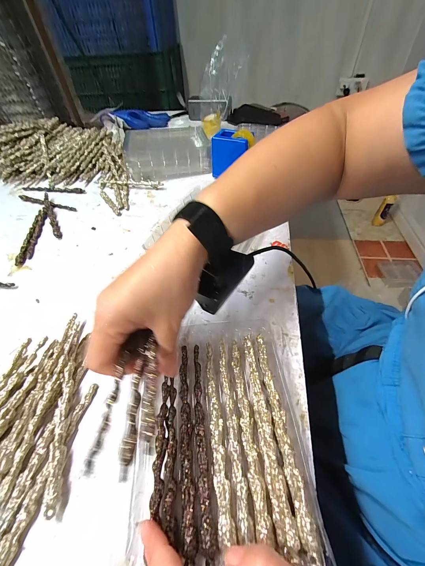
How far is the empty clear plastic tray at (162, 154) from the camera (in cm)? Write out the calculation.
Opposite edges: (124, 157), (211, 150)
Real size ≈ 19.5 cm
Size in pixels = sqrt((211 - 124)^2 + (157 - 150)^2) = 87 px
Focal length ≈ 240 px
Distance = focal length * real size / size in pixels = 240 * 19.5 / 87 = 53.8 cm
